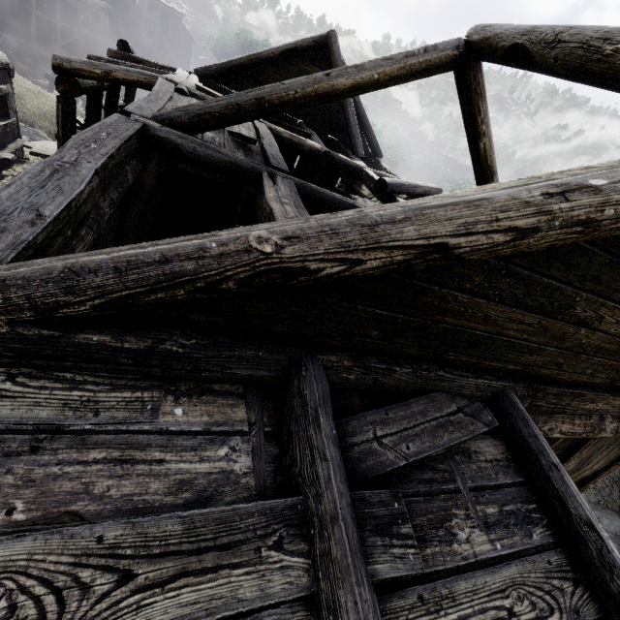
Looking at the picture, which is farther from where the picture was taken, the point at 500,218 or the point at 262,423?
the point at 262,423

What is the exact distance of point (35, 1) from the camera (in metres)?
30.1

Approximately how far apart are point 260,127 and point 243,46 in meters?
56.0

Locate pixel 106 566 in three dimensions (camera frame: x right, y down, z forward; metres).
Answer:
(-0.83, 1.05, 1.27)

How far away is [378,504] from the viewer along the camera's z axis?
1818 millimetres

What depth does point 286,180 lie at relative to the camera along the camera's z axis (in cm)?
557

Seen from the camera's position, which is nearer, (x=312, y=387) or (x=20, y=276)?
(x=20, y=276)

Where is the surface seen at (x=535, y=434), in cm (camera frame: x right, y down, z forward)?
(206, 114, 284)

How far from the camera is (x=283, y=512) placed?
1.61 metres

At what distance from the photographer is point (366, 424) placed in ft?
7.29

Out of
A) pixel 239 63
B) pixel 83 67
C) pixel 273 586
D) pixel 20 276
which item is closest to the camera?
pixel 273 586

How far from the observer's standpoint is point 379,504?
5.97 ft

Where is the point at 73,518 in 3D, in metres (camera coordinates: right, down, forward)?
(-1.04, 0.91, 1.36)

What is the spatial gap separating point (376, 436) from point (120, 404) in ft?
5.34

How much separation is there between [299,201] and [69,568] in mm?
4654

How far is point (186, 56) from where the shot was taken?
5134 centimetres

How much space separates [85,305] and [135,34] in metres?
58.9

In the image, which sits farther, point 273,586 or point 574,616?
point 574,616

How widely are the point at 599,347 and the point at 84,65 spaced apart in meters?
11.5

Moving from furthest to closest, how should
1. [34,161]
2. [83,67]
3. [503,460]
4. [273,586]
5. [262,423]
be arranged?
[34,161] → [83,67] → [503,460] → [262,423] → [273,586]

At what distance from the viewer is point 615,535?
10383 mm

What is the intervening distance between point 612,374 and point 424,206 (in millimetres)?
3884

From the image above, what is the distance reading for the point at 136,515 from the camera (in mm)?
1449
